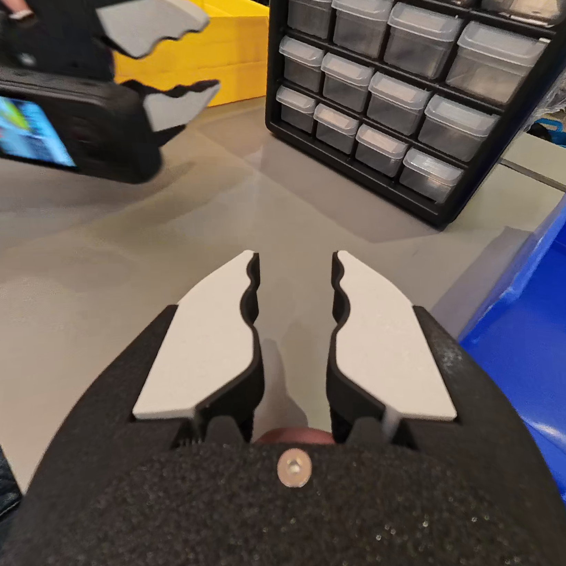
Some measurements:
The distance from the black drawer cabinet near (485,145) to the blue bin near (557,356) is 174 mm.
The real-world distance between the yellow bin near (217,48) and the smooth grey table near (117,267) is approximately 320 mm.
The distance of the point at (26,60) from the point at (536,165) is about 584 mm.
Taking depth into account, the point at (177,2) and the point at (543,286) are 377 mm apart.
Of the black drawer cabinet near (485,145) and the yellow bin near (217,48), the camera is closer to the black drawer cabinet.
